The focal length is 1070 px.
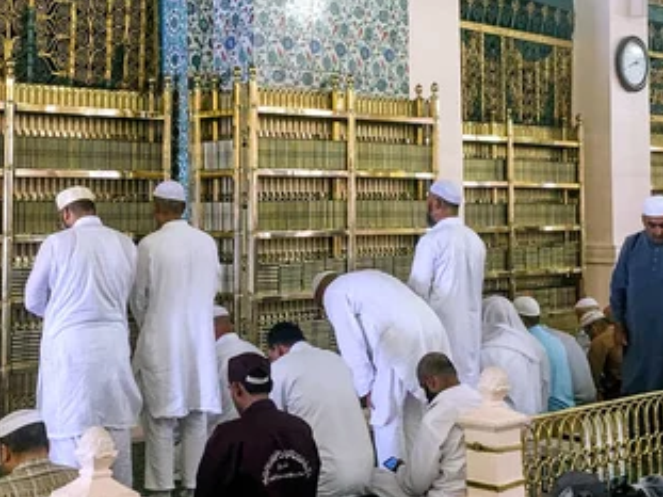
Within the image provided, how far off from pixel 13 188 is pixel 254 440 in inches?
94.6

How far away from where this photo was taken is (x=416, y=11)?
6.33 metres

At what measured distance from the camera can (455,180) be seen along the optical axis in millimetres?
6542

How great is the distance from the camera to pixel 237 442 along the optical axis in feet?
10.0

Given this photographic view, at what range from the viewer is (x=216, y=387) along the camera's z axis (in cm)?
431

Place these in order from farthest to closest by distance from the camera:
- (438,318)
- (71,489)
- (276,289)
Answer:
(276,289), (438,318), (71,489)

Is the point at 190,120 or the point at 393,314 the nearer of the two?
the point at 393,314

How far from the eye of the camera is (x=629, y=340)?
5.09 m

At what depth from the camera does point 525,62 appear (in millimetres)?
7782

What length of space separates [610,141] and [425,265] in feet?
11.2

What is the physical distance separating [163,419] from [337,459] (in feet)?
3.05

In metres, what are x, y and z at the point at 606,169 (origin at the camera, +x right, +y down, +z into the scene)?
(2.01, -0.58, 7.94)

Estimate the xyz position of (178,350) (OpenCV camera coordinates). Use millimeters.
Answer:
(-609, 404, 4250)

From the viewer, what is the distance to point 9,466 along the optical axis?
2.83 metres

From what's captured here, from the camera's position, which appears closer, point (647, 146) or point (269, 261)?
point (269, 261)

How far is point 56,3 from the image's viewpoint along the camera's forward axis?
5.25m

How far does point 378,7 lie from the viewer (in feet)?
20.0

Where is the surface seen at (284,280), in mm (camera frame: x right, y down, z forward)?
(-248, 166, 5643)

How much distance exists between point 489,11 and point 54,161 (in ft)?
12.1

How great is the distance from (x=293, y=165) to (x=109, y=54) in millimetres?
1120

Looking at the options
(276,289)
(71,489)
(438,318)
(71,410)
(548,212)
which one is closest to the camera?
(71,489)

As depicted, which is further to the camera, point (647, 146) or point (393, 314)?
point (647, 146)

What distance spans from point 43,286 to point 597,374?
11.2ft
